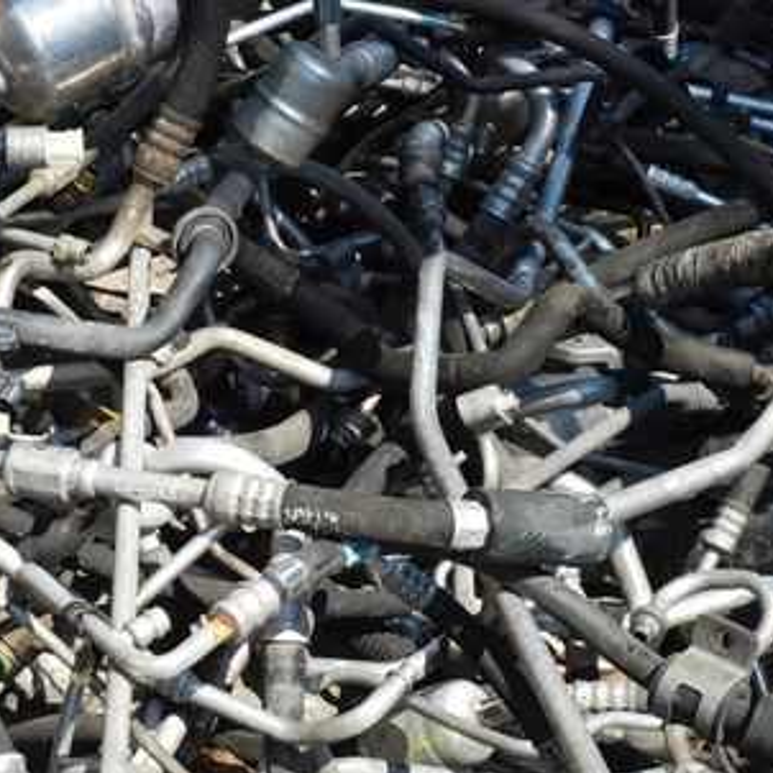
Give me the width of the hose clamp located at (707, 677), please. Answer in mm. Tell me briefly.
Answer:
My estimate is 39 millimetres.
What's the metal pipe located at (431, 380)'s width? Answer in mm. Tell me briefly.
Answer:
13 millimetres, roughly.
